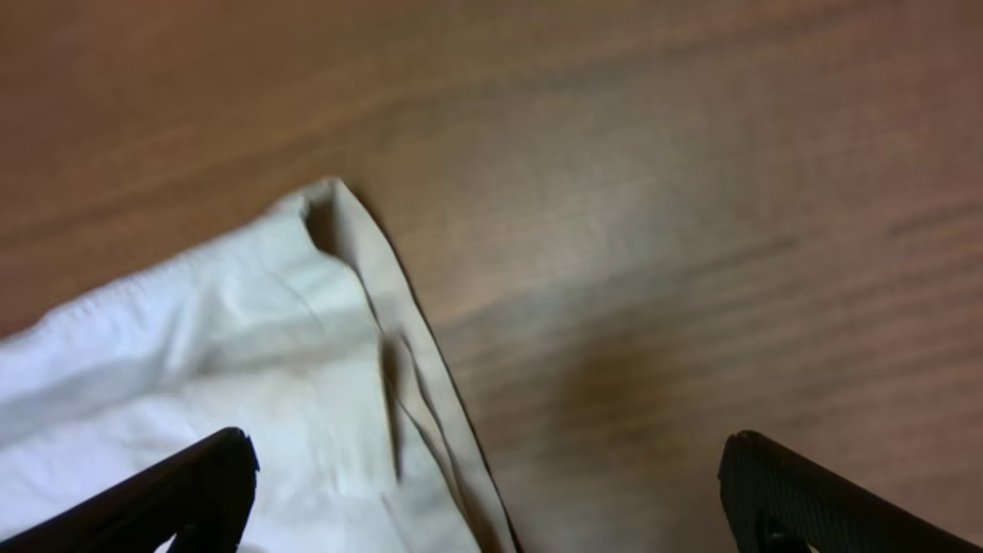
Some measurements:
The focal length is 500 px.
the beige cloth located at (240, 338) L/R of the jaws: left
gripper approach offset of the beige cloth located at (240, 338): 13.3 cm
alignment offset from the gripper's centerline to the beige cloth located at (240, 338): left 12.0 cm; down 5.7 cm
